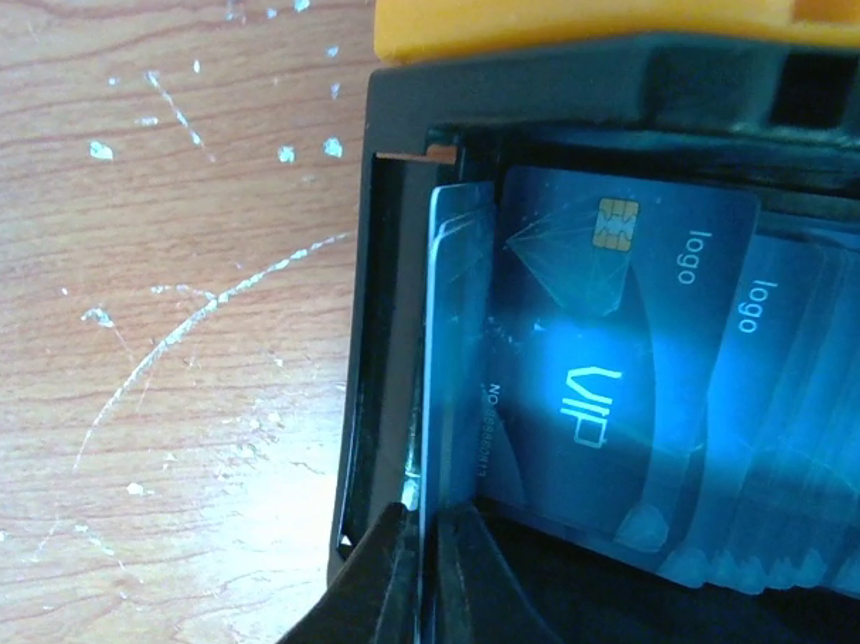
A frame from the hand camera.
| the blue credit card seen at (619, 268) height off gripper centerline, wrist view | 37 mm up. |
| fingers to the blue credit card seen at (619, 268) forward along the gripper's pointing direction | 28 mm. |
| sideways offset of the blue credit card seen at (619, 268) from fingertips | 34 mm to the right. |
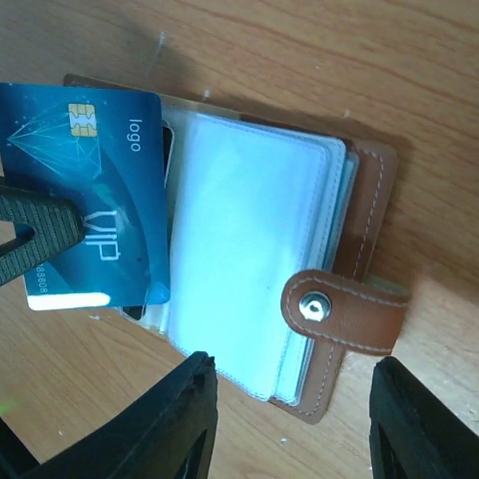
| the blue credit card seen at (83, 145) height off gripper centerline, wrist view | 38 mm up. |
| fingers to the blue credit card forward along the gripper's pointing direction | 66 mm. |
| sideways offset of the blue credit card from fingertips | 76 mm to the left. |
